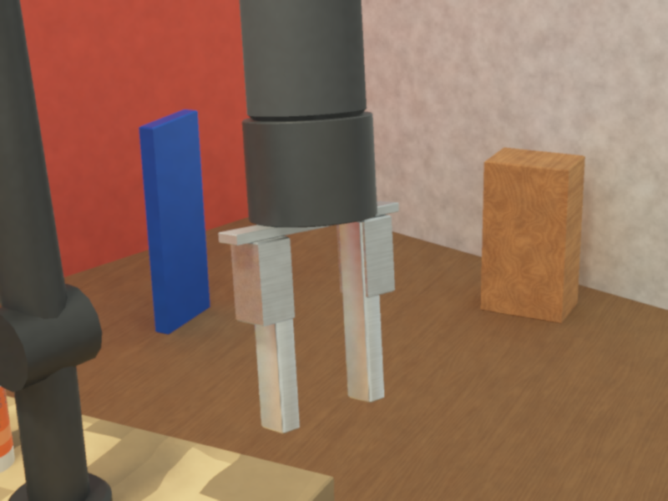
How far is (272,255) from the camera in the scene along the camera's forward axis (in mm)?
665

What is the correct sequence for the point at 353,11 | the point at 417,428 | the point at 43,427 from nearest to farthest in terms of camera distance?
1. the point at 353,11
2. the point at 43,427
3. the point at 417,428

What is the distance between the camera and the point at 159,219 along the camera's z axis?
3.344 m

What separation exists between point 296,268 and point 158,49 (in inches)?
34.81

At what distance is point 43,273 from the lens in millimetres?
879

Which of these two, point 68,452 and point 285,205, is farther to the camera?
point 68,452

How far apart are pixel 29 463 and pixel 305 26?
46.7cm

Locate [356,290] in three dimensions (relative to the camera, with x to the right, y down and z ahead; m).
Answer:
(0.014, 0.025, 0.727)

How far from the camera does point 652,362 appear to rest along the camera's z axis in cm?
322.2

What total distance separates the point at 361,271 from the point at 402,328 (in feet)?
9.086

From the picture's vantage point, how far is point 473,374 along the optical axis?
318.0 cm

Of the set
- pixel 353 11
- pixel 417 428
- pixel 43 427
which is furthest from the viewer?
pixel 417 428

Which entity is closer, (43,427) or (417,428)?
(43,427)

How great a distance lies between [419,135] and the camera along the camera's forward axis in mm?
4077

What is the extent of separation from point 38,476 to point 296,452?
75.09 inches

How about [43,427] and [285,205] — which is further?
[43,427]

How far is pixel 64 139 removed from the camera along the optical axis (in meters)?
3.812

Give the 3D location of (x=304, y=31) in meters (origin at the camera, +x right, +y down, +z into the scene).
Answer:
(-0.016, -0.121, 0.646)

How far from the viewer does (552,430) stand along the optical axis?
288.2 centimetres

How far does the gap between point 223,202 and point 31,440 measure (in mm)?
3477

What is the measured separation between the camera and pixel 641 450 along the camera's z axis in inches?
109.51

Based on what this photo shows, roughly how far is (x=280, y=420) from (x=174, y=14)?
11.446ft

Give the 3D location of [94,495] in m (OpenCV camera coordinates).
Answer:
(-0.196, 0.201, 0.961)
